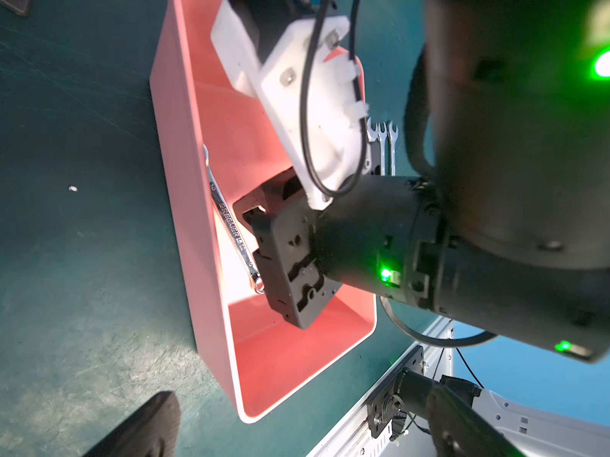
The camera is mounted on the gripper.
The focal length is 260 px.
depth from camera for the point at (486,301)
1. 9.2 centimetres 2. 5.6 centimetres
1
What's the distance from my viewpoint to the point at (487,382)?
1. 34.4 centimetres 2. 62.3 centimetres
2
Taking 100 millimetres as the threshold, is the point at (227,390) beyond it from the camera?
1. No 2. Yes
2
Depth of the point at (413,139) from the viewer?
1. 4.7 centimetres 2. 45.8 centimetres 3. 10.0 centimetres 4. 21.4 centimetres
3
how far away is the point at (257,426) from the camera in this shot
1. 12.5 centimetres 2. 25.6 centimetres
2
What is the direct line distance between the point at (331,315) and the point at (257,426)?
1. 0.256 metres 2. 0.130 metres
2
